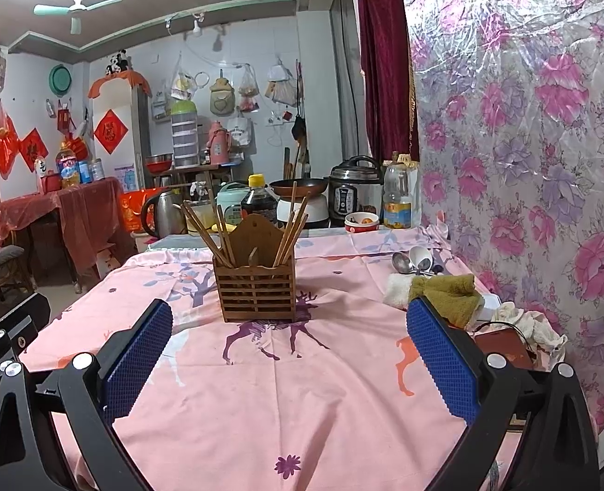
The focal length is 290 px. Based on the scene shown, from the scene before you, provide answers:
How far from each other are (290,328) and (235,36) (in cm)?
285.3

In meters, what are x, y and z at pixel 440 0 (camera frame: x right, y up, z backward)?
(0.377, 0.626, -0.471)

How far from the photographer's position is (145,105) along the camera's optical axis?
2.33 m

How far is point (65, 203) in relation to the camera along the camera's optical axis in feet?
4.49

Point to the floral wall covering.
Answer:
(544,130)

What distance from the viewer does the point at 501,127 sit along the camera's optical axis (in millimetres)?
441

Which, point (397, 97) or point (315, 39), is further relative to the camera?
point (315, 39)

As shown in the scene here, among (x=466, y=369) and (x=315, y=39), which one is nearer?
(x=466, y=369)

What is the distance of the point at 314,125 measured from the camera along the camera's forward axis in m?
2.39

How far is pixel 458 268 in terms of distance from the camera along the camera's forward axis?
66.4cm

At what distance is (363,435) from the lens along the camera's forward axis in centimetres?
28.1

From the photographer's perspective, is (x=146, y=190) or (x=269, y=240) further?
(x=146, y=190)

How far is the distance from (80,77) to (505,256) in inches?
153.78

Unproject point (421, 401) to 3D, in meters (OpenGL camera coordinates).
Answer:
(0.159, -0.210, -0.314)

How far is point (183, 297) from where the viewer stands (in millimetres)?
620

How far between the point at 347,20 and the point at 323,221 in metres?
1.89

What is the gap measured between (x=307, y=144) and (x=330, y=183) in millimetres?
1390

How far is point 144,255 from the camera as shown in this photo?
85.5 cm
